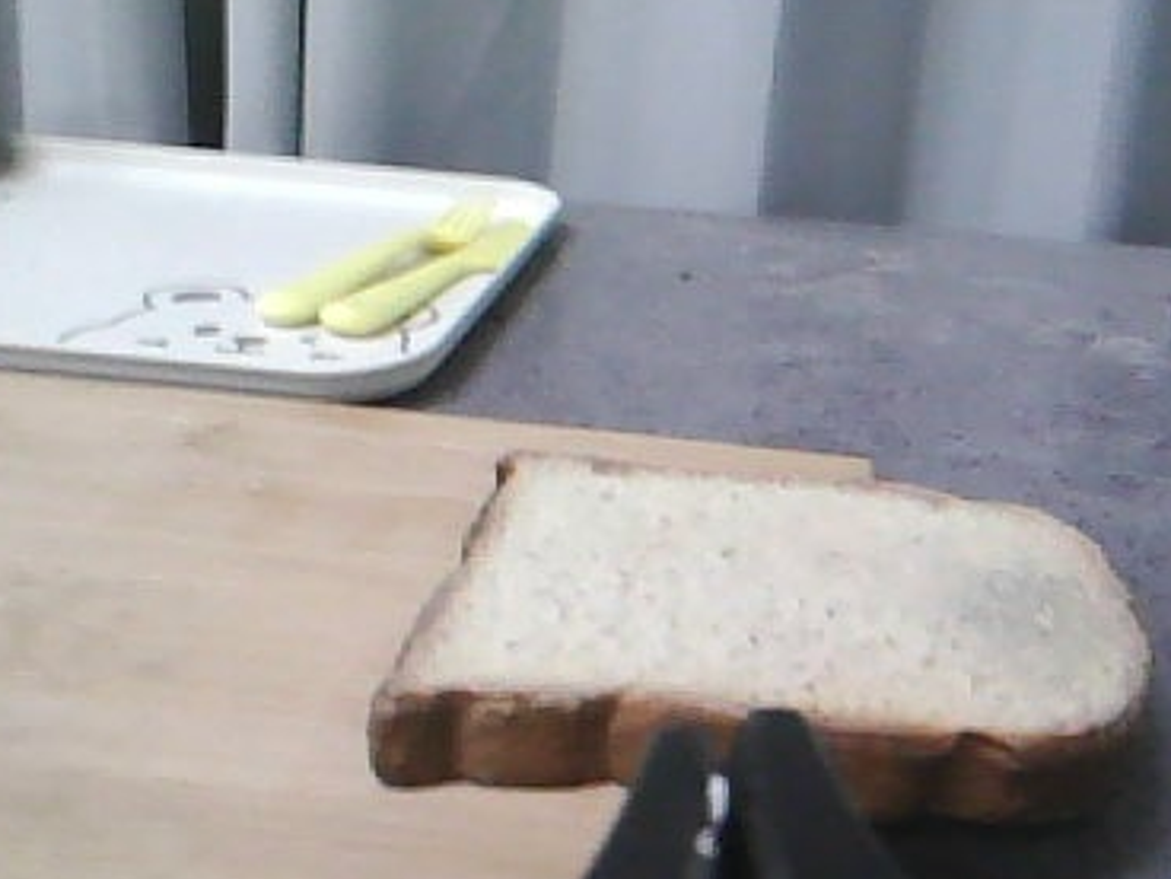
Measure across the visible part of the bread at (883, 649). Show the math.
Actual size: about 13.7 cm
Endpoints: (421, 616), (1148, 668)
Apparent size = sqrt((1148 - 421)^2 + (668 - 616)^2) = 729 px
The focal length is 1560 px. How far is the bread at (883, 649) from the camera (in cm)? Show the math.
Depth = focal length * actual size / apparent size = 1560 * 13.7 / 729 = 29.3 cm
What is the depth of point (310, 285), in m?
0.559
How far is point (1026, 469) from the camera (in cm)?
46.9
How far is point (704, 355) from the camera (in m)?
0.551
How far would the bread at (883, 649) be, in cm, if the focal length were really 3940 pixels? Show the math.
Depth = focal length * actual size / apparent size = 3940 * 13.7 / 729 = 74.0 cm
